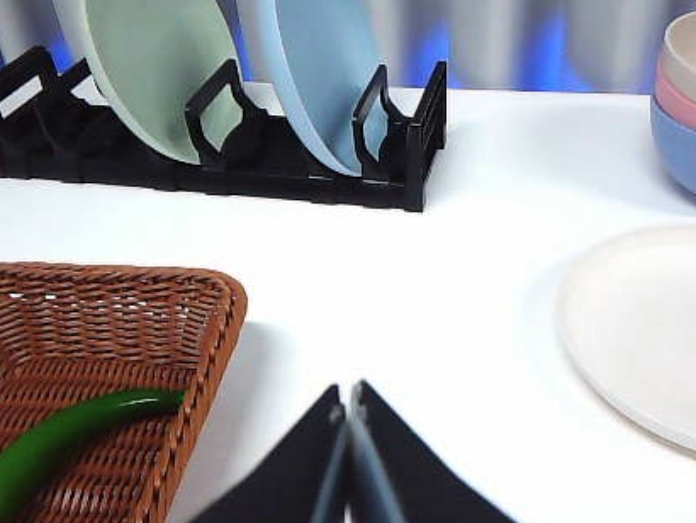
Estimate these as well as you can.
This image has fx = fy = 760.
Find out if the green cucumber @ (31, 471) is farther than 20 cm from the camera Yep.
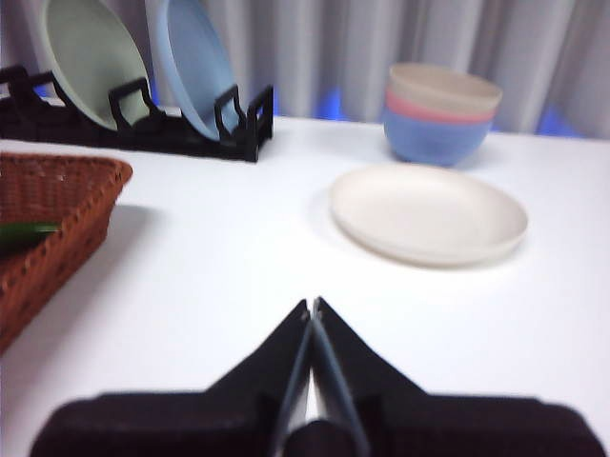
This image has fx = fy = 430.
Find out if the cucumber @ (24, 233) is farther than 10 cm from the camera Yep.
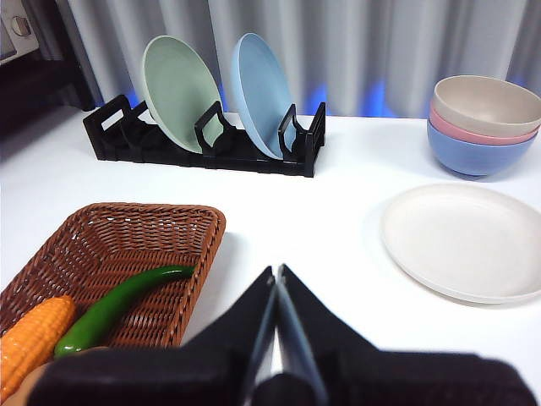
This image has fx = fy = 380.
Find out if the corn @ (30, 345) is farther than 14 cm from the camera Yep.
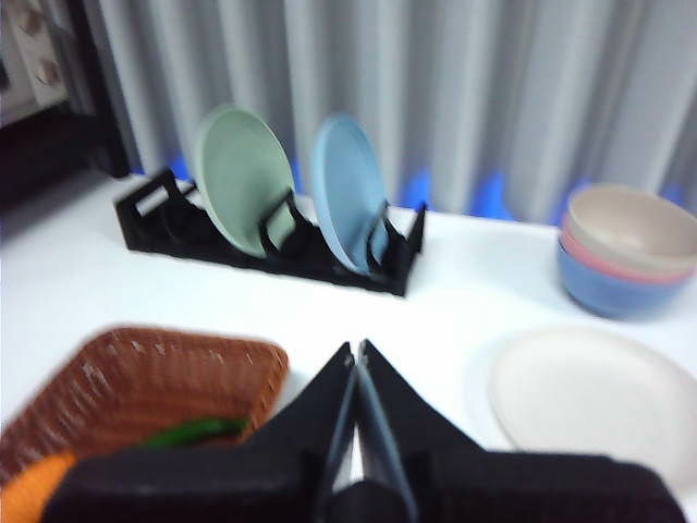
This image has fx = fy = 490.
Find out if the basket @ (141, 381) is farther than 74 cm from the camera Nope.
